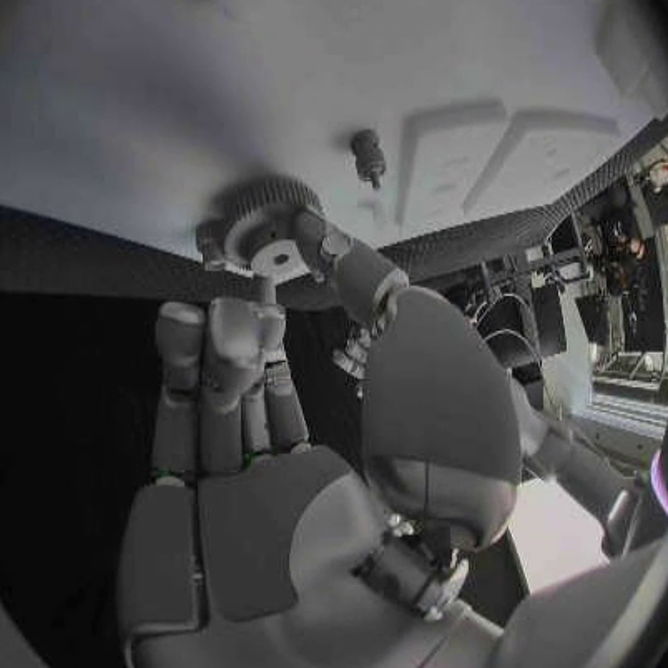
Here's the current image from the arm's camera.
line length the gear seen at (263,220) to the small upright peg seen at (363,148): 0.057 m.
the small upright peg seen at (363,148) depth estimate: 0.085 m.
the board seen at (168,107) camera range: 0.044 m.
the gear seen at (263,220) camera range: 0.106 m.
